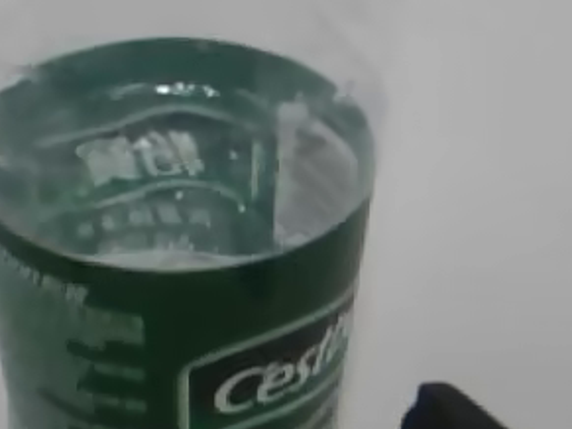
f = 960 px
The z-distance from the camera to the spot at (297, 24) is 34.6 centimeters.
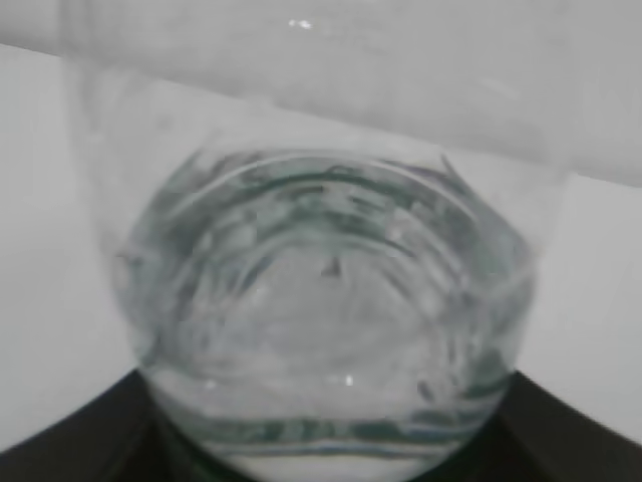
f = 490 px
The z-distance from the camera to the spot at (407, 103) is 38.5 centimeters.
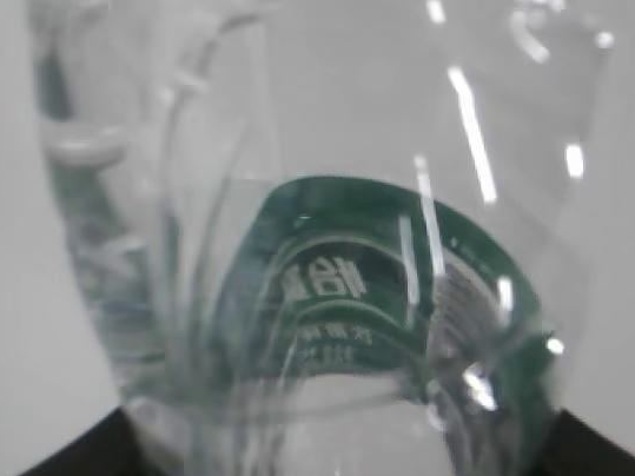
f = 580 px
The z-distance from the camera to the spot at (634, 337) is 26.5 centimeters.
